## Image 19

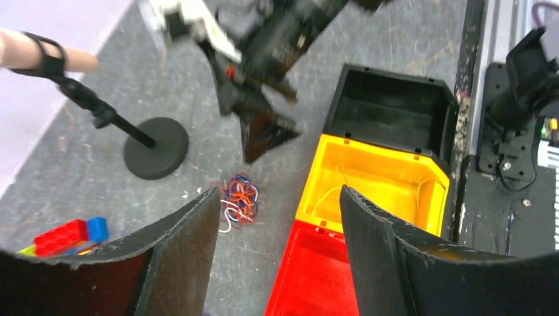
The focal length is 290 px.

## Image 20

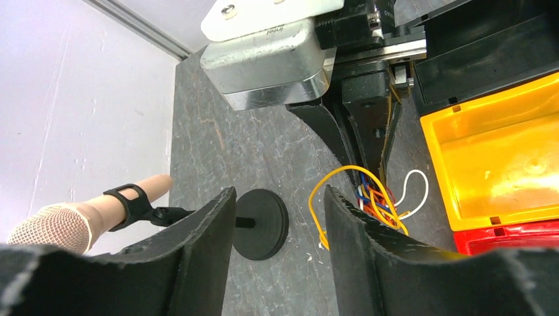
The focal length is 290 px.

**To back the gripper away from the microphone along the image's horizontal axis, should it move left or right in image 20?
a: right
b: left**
a

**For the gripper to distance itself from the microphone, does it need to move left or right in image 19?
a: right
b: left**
a

